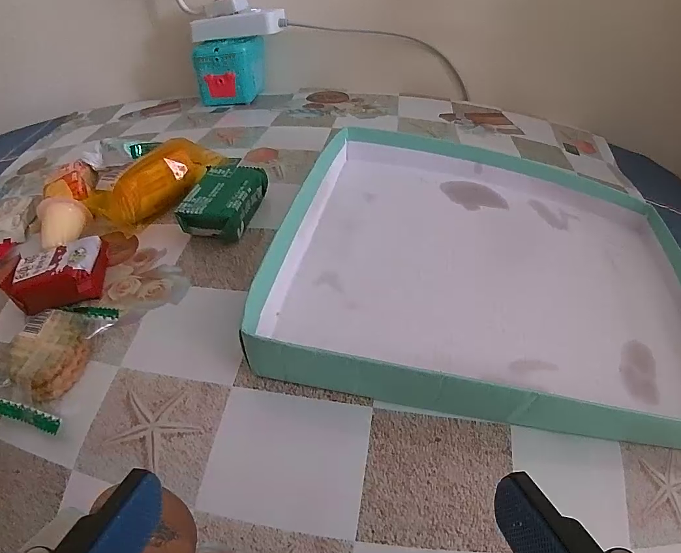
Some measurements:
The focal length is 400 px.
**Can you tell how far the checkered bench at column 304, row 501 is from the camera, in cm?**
13.9 centimeters.

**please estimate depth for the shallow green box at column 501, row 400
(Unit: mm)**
154 millimeters.

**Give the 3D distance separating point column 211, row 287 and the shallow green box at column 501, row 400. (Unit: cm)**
16.7 centimeters.

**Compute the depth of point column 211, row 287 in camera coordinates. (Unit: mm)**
227 millimeters.

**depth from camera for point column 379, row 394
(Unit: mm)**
171 millimeters.

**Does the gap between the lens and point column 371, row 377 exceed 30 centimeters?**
No.

